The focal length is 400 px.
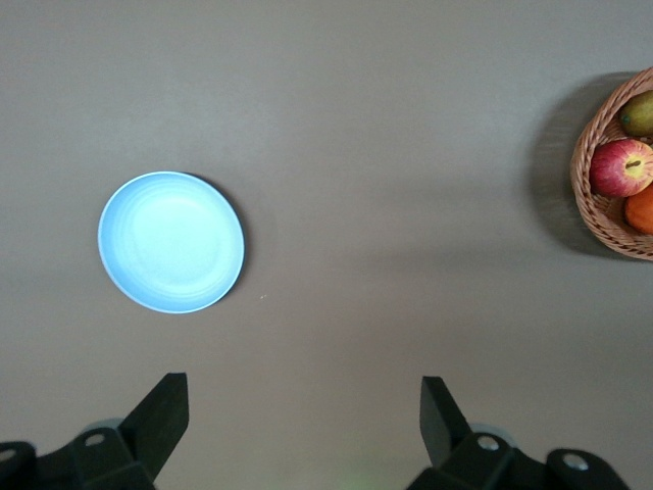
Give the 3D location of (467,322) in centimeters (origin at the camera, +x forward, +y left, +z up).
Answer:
(59.7, -20.9, -11.0)

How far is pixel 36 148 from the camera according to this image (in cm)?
53.6

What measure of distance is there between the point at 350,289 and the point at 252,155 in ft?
0.772

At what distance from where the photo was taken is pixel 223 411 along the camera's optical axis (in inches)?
24.72

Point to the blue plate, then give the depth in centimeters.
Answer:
(171, 241), 56.2 centimeters

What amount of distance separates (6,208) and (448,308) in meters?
0.652

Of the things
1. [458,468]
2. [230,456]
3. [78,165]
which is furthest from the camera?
[230,456]

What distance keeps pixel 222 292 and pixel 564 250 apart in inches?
19.61

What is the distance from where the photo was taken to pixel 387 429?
0.637m

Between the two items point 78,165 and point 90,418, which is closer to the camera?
point 78,165

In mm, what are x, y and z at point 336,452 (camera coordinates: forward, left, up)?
(646, -11, -334)

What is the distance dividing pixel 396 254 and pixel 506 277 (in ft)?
0.552

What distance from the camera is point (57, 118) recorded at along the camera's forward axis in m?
0.528

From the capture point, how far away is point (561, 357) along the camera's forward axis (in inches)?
24.05

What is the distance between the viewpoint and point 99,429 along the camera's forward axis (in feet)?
0.355

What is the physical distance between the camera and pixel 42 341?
1.964 feet

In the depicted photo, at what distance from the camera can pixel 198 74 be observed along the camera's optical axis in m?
0.517

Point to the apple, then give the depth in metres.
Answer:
[623,166], 0.473 metres
